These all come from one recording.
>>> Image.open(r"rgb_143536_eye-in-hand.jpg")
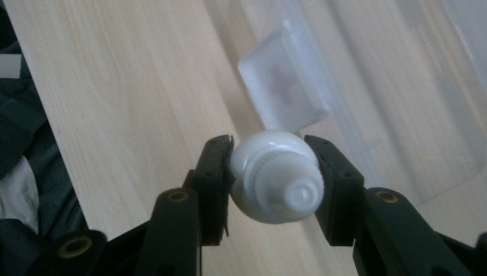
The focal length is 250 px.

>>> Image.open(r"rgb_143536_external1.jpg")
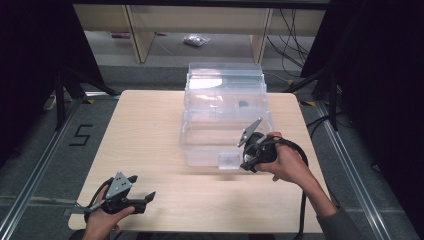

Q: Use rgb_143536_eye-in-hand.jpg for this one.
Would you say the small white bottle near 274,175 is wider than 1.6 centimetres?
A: yes
